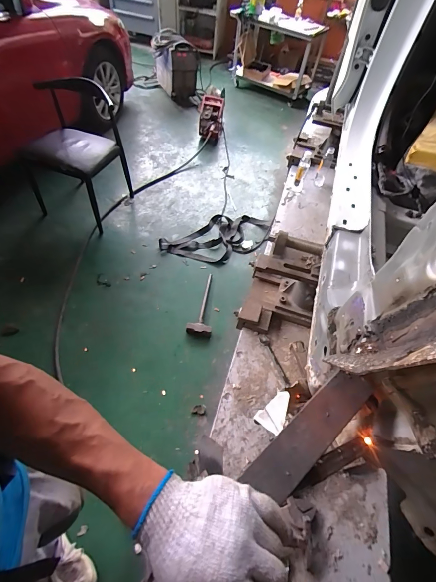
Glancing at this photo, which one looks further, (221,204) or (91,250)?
(221,204)

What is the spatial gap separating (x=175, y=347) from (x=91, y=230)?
1.132 metres

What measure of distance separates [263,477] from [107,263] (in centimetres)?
186.9

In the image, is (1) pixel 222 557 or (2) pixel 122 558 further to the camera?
(2) pixel 122 558

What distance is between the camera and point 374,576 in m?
0.724

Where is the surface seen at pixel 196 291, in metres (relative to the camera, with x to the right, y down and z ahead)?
(-0.131, 0.005, 1.863)

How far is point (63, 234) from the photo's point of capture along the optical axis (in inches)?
83.08

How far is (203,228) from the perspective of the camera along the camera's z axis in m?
2.222

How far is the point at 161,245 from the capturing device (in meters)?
2.086

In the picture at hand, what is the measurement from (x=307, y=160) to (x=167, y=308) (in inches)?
44.17

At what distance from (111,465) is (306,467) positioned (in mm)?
208

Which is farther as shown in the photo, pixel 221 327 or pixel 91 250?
pixel 91 250

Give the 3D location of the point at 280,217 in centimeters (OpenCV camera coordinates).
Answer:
(31.8, -37.3, 153.2)

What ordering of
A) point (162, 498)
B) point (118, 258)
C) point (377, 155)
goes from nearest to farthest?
1. point (162, 498)
2. point (377, 155)
3. point (118, 258)

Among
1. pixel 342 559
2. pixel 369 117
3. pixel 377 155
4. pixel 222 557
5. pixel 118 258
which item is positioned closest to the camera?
pixel 222 557

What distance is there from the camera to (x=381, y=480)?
84.5cm

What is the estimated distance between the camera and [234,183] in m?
2.710

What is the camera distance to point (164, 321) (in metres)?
1.716

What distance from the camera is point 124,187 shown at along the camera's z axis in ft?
8.702

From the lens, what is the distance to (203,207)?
242.9 centimetres

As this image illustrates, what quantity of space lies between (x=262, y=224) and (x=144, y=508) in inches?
87.16

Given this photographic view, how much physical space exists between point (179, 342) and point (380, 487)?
41.99 inches

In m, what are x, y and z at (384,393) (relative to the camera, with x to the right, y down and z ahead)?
(0.232, 0.143, 0.419)
